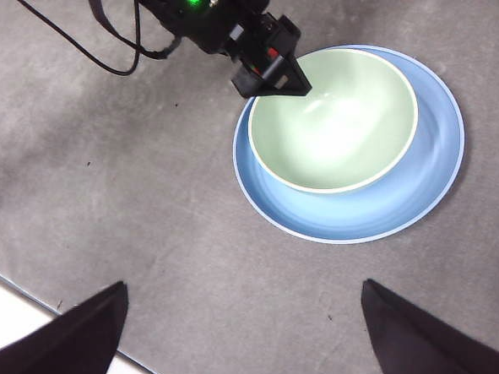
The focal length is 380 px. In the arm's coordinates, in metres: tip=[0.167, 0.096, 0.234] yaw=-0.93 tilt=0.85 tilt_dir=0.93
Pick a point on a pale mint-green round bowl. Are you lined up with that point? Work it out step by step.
Pale mint-green round bowl: pixel (333, 139)
Spot straight below the gripper: (326, 345)
Gap right in the picture ≈ 0.023 m
Gap up in the picture ≈ 0.183 m
Picture right, in the arm's axes = (cos(yaw), sin(yaw)) = (cos(-0.93), sin(-0.93)) = (0.598, -0.802)
Picture up, in the arm's axes = (-sin(yaw), cos(yaw)) = (0.802, 0.598)
Move = gap right · picture right + gap up · picture up = 0.023 · (0.598, -0.802) + 0.183 · (0.802, 0.598) = (0.161, 0.091) m
Goal = tip + move = (0.167, 0.096) + (0.161, 0.091) = (0.328, 0.187) m
Distance to move = √(0.161² + 0.091²) = 0.185 m
Lined up (within 0.02 m)? 0.185 ≥ 0.02, so no
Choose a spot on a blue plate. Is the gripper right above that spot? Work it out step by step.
Blue plate: pixel (370, 213)
Spot straight below the gripper: (326, 345)
Gap right in the picture ≈ 0.047 m
Gap up in the picture ≈ 0.106 m
Picture right, in the arm's axes = (cos(yaw), sin(yaw)) = (cos(-0.93), sin(-0.93)) = (0.598, -0.802)
Picture up, in the arm's axes = (-sin(yaw), cos(yaw)) = (0.802, 0.598)
Move = gap right · picture right + gap up · picture up = 0.047 · (0.598, -0.802) + 0.106 · (0.802, 0.598) = (0.113, 0.026) m
Goal = tip + move = (0.167, 0.096) + (0.113, 0.026) = (0.280, 0.122) m
Distance to move = √(0.113² + 0.026²) = 0.116 m
Lined up (within 0.02 m)? 0.116 ≥ 0.02, so no
